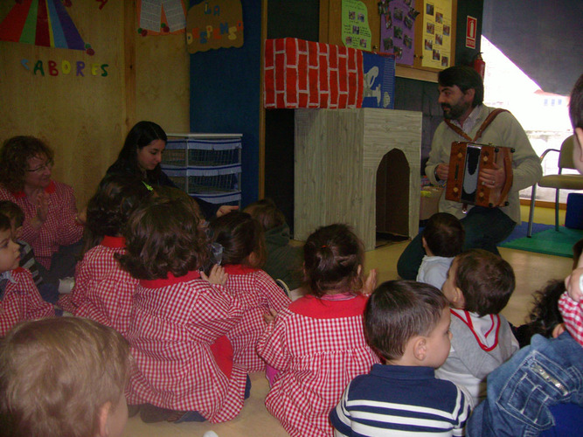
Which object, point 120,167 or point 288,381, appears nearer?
point 288,381

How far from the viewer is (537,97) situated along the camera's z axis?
8180 millimetres

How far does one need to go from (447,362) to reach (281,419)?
646 mm

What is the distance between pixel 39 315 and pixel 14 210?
1.65 ft

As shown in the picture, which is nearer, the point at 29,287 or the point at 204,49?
the point at 29,287

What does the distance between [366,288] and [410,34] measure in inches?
194

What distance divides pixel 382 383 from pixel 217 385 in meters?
0.86

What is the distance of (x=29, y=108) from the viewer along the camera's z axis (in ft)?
11.7

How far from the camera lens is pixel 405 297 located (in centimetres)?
139

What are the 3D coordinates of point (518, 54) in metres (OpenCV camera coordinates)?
(3.61, -2.60, 8.16)

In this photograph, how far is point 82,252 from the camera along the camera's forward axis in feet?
8.25

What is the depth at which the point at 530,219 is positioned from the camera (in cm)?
561

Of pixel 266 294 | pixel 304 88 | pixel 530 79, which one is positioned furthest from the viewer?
pixel 530 79

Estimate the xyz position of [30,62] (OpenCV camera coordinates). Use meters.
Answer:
(-1.80, -1.07, 3.53)

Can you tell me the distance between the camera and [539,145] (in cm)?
837

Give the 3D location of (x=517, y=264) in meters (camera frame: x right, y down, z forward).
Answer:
(1.95, 0.40, 4.43)

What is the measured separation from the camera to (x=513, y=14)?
8086 mm

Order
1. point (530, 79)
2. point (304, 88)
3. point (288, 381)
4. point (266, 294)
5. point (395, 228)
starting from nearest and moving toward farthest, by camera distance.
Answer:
point (288, 381)
point (266, 294)
point (304, 88)
point (395, 228)
point (530, 79)

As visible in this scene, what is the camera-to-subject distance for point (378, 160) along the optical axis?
15.0 ft

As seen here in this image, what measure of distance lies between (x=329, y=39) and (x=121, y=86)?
198 centimetres

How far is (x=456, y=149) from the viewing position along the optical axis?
3137 millimetres

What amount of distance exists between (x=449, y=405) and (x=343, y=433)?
1.00 ft
